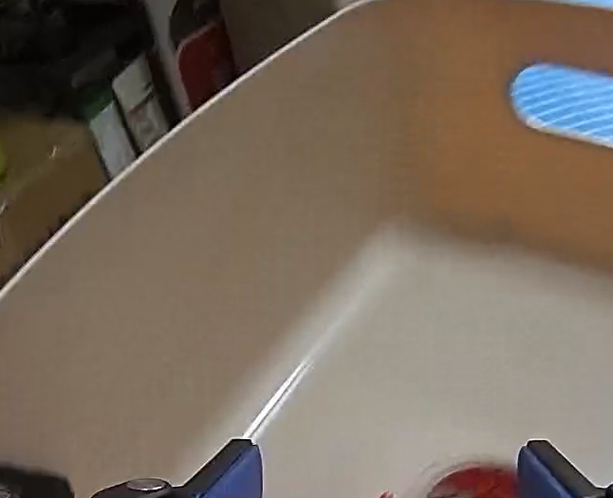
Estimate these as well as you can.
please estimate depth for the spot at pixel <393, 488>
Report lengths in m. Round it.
0.24 m
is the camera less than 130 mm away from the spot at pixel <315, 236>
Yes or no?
no
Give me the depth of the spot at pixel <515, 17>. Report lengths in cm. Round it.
26 cm
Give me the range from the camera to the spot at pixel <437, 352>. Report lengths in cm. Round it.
29 cm
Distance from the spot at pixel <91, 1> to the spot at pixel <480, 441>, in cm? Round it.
107 cm
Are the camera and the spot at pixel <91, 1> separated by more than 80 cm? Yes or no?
yes
